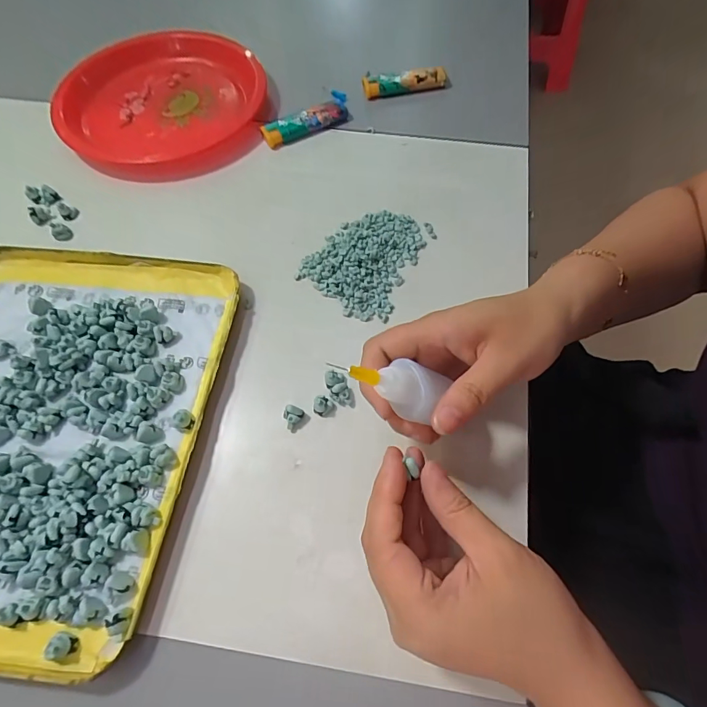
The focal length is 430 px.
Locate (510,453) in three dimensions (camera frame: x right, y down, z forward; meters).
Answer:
(0.095, 0.061, 0.249)

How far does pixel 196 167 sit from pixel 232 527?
0.29 metres

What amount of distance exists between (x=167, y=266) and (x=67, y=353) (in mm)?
86

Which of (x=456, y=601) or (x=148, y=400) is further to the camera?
(x=148, y=400)

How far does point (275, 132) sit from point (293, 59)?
704 millimetres

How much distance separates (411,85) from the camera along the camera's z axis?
41.6 cm

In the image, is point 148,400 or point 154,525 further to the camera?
point 148,400

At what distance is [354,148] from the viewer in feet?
1.29

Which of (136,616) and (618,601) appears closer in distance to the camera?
(136,616)

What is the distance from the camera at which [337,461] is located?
25.4 cm

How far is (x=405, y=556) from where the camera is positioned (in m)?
0.17

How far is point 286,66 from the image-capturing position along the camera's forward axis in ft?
3.19

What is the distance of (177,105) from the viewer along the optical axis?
42.3 cm

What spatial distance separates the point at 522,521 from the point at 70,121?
0.47 meters

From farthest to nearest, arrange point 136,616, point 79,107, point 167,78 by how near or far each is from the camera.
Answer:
1. point 167,78
2. point 79,107
3. point 136,616

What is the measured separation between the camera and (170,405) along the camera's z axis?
275 mm

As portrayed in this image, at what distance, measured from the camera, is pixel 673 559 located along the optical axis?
246mm

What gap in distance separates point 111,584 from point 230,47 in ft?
1.54

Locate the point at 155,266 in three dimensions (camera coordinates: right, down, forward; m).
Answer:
(-0.141, -0.061, 0.320)

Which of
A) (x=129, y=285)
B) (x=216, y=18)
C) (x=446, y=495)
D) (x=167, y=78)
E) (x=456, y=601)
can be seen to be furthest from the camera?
(x=216, y=18)

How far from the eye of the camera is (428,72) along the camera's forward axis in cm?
40.7

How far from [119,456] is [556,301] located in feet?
0.85

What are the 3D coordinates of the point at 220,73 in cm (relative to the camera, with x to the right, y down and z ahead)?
(-12.9, -27.5, 44.2)
